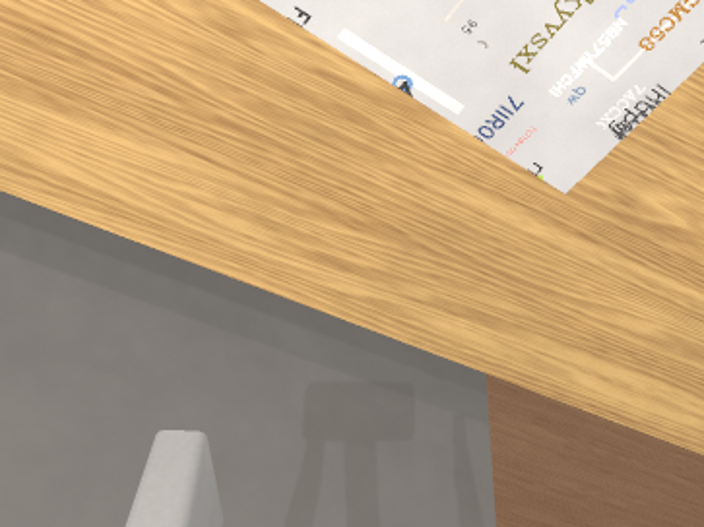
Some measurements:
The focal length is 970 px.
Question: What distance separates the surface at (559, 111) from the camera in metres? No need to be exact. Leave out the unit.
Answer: 0.41

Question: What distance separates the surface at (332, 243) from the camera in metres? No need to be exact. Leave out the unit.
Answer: 0.47

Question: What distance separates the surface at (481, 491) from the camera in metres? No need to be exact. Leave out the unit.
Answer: 0.83

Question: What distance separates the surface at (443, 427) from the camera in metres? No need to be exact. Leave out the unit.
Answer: 0.87

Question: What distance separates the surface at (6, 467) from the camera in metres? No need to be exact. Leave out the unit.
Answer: 0.66

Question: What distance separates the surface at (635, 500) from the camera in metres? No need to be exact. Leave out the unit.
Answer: 1.92

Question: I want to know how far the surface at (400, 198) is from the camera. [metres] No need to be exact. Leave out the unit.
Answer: 0.45

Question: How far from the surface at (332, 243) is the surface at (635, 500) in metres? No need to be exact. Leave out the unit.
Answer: 1.64

